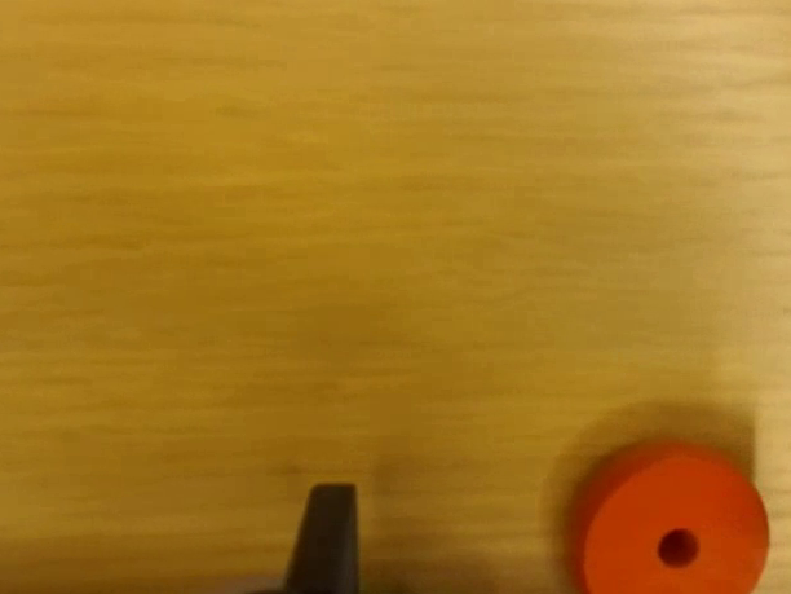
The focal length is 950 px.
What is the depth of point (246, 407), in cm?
16.7
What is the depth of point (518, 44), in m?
0.157
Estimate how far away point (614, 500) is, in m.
0.169
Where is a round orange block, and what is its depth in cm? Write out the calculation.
Location: (670, 523)
Endpoints: (573, 540), (768, 540)
Apparent size = 768 − 573 = 195 px
Actual size ≈ 3.6 cm
Depth = focal length × actual size ÷ apparent size = 950 × 3.6 ÷ 195 = 17.5 cm
